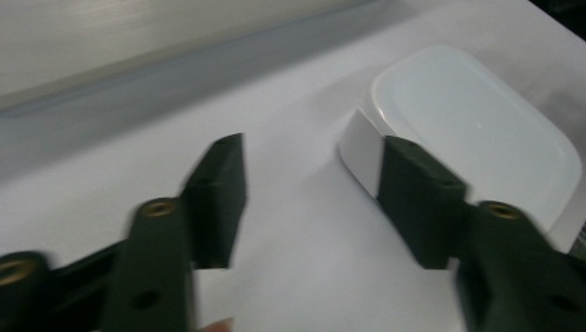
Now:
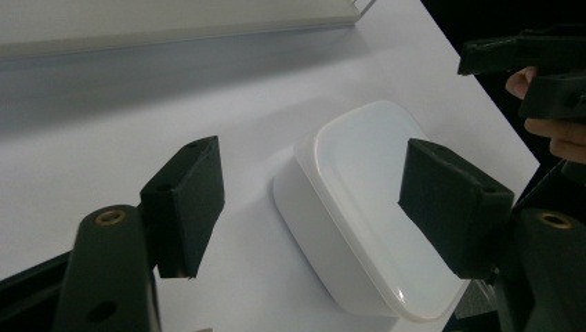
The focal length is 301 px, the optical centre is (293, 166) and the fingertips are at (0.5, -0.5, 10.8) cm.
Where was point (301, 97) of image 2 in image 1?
[354, 66]
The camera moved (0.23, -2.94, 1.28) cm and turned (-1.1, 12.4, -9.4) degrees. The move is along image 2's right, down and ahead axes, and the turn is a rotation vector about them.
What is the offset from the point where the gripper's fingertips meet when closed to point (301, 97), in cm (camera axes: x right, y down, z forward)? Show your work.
Same point in image 1: (354, 66)
Lens distortion: small
With the camera's turn undone = (354, 66) rotated by (1.1, -12.4, 9.4) degrees = (304, 68)
Disparity in y = 68 − 97 = -29 px
Pixels from centre = 68 − 166 = -98 px
Depth = (focal length × move down − pixels from centre × move ahead) / disparity = (301 × (-2.94) − (-98) × 1.28) / (-29) = (-884.94 − (-125.44)) / (-29) = -759.5 / (-29) = 26.2 cm
Right of the camera = (x − centre x) × depth / focal length = (301 − 293) × 26.2 / 301 = 0.7 cm
Down from the camera = (y − centre y) × depth / focal length = (97 − 166) × 26.2 / 301 = -6.0 cm
Offset = (right, down, depth) − fingertips = (0.7, -6.0, 26.2) − (0.5, -0.5, 10.8) = (0.2, -5.5, 15.4) cm
If I closed now, would that point be between the fingertips? no
